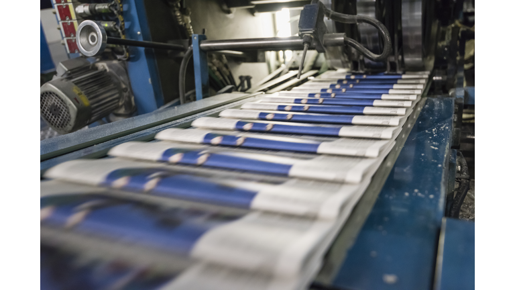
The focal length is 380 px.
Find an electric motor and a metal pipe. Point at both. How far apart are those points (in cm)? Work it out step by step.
Electric motor: pixel (80, 95), depth ≈ 96.3 cm
Metal pipe: pixel (270, 43), depth ≈ 93.7 cm
Difference in the image plane ≈ 49.7 cm
Depth difference = 96.3 − 93.7 = 2.6 cm
Distance = √(difference in the image plane² + depth difference²) = √(49.7² + 2.6²) = 49.8 cm
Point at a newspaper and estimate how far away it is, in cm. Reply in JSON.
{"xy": [208, 188], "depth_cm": 43.8}
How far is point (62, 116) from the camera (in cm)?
96.2
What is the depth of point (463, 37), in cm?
114.4
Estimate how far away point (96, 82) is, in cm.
103.7
